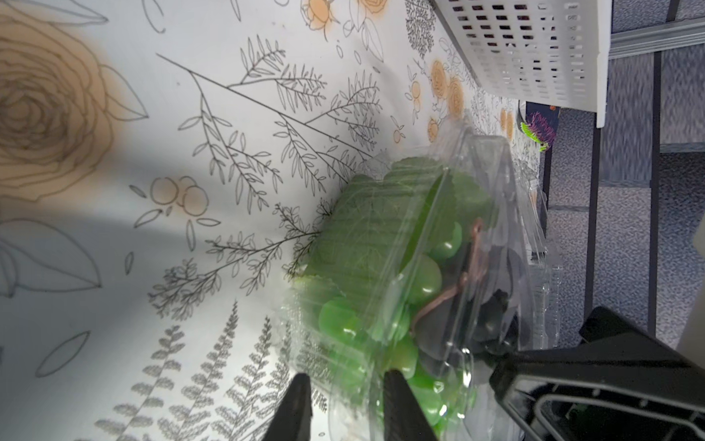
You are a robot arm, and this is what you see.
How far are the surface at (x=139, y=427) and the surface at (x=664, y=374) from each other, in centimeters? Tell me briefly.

Estimated: 18.2 cm.

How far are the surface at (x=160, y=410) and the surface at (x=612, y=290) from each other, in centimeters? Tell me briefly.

Estimated: 78.1 cm.

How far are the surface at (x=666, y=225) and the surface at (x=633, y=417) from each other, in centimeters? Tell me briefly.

Estimated: 67.9 cm.

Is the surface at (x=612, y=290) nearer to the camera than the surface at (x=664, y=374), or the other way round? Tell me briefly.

Going with the surface at (x=664, y=374).

